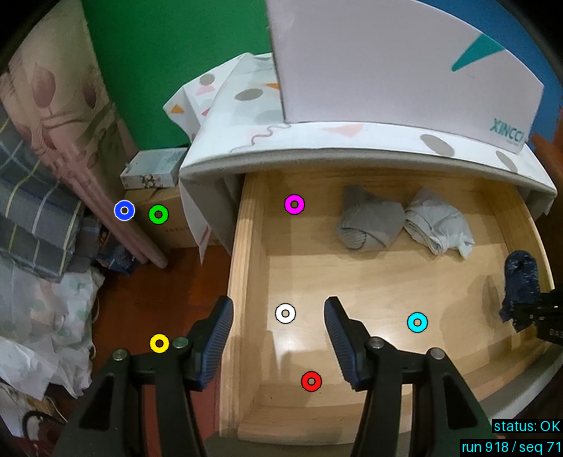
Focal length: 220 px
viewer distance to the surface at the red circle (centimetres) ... 16.4
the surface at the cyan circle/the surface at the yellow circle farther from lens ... surface at the yellow circle
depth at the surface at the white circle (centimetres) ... 20.0
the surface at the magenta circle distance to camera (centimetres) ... 26.1
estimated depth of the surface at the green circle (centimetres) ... 47.1
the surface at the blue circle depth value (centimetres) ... 37.6
